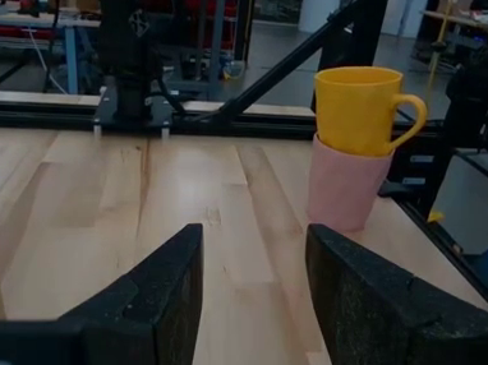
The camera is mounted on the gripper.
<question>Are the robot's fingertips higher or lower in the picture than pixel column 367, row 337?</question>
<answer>higher</answer>
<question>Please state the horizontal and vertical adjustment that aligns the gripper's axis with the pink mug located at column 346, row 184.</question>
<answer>right 12.3 cm, down 10.8 cm</answer>
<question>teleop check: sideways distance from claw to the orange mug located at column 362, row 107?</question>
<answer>right 12.7 cm</answer>
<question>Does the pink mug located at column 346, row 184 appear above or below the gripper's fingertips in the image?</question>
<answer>above</answer>
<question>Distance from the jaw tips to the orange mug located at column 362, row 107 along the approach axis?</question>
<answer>about 31.6 cm</answer>
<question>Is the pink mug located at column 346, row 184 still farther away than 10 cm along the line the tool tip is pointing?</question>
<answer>yes</answer>
